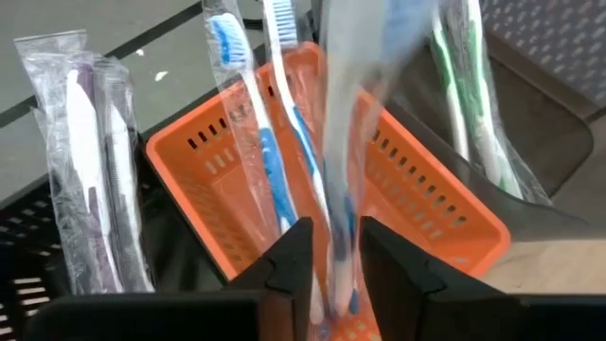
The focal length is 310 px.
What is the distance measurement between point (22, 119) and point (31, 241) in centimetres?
12.9

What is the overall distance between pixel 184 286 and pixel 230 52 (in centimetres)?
14.2

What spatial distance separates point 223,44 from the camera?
0.155 m

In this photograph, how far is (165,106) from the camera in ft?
0.782

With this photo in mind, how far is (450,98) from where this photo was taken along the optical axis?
0.196m

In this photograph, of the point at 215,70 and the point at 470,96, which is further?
the point at 470,96

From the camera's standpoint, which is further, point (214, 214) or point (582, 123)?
point (582, 123)

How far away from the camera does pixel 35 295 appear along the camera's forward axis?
0.566 feet

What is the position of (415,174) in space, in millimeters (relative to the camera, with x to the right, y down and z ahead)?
(59, 1, 164)

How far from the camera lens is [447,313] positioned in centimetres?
5.1

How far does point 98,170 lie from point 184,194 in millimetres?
40

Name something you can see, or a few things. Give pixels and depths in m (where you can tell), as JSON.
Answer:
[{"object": "blue wrapped toothbrush", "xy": [343, 142]}, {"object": "orange bin", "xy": [416, 180], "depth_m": 0.166}]

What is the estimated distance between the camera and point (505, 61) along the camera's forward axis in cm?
23.8

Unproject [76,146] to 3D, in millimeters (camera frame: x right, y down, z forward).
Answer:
(-106, -13, 140)

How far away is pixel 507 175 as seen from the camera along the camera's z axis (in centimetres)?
18.4

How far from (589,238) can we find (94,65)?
29.7cm

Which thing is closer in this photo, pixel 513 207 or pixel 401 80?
pixel 513 207

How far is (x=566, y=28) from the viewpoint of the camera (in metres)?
0.199
